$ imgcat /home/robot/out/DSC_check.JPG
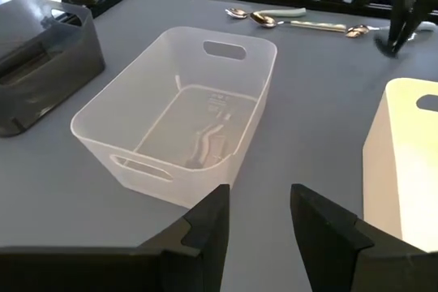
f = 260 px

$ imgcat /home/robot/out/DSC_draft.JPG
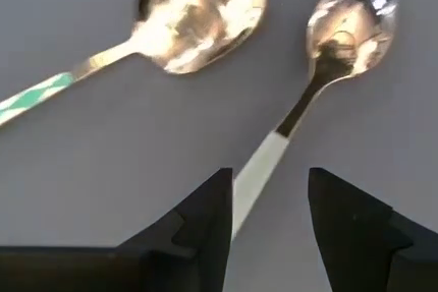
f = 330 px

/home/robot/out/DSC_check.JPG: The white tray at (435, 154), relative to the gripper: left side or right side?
Right.
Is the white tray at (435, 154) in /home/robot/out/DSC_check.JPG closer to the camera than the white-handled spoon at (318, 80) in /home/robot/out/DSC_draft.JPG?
No.
